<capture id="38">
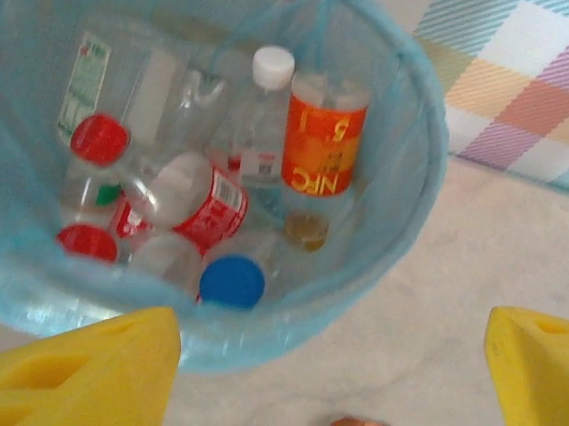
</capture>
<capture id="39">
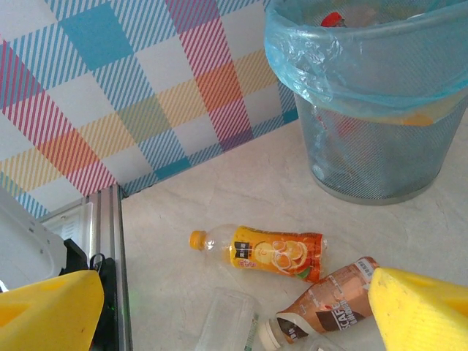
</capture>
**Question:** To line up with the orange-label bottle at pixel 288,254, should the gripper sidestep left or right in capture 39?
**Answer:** right

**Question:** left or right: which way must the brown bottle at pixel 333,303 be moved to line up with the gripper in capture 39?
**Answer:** left

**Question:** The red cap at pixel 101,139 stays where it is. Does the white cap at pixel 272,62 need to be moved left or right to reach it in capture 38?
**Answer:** left

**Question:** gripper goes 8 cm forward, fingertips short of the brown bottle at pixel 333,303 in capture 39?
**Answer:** yes

